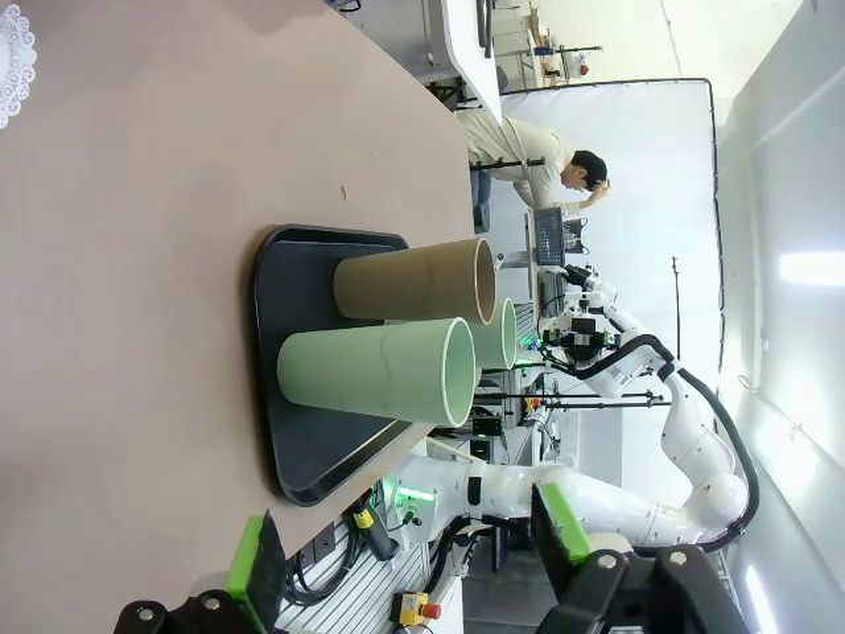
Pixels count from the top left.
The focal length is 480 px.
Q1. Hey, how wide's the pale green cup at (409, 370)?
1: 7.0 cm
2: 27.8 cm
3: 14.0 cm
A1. 1: 7.0 cm

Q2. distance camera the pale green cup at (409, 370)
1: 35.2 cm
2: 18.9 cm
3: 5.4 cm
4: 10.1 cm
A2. 1: 35.2 cm

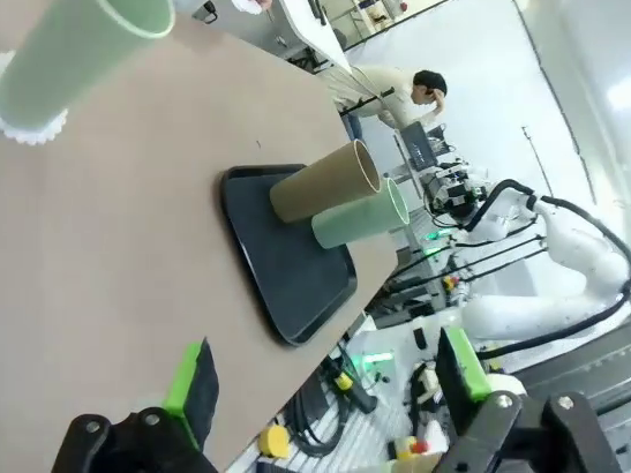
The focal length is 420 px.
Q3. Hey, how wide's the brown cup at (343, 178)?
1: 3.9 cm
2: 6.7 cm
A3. 2: 6.7 cm

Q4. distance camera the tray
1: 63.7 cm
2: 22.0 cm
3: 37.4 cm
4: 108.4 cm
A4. 1: 63.7 cm

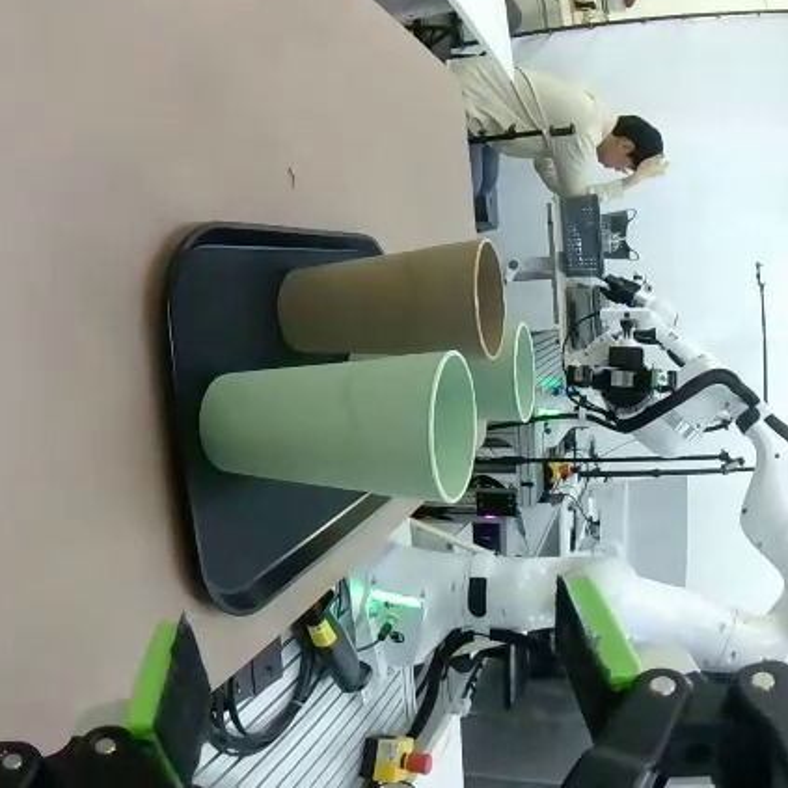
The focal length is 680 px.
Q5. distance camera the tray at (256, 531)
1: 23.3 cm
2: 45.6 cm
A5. 2: 45.6 cm

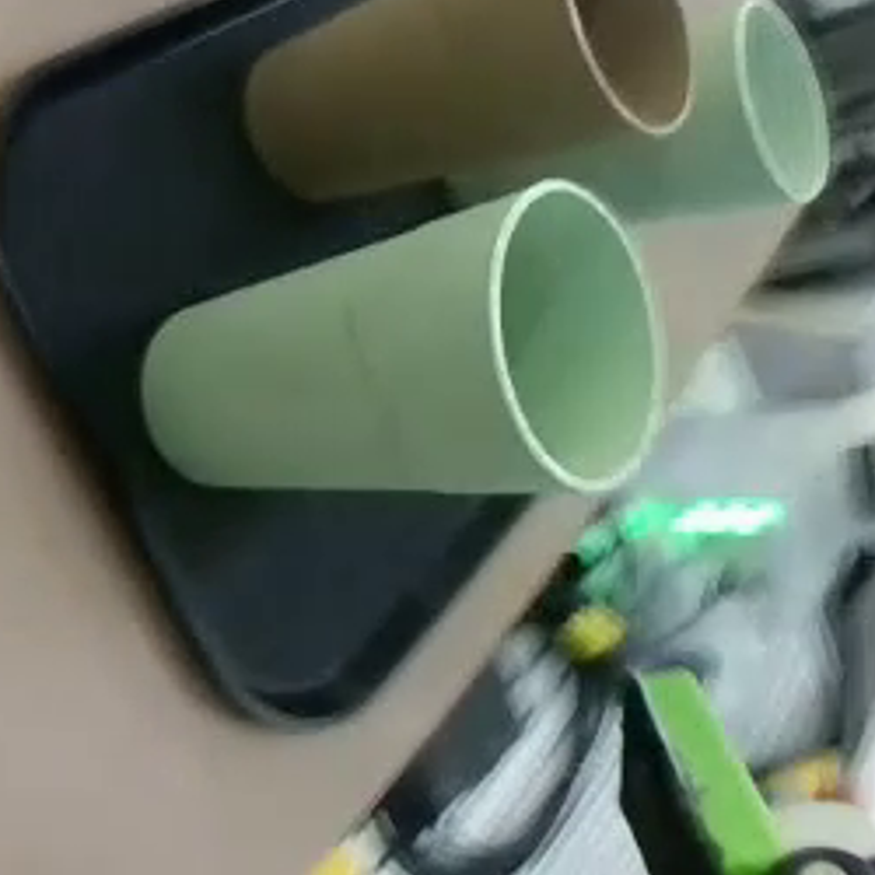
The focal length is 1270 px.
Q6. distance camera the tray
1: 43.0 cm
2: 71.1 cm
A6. 1: 43.0 cm

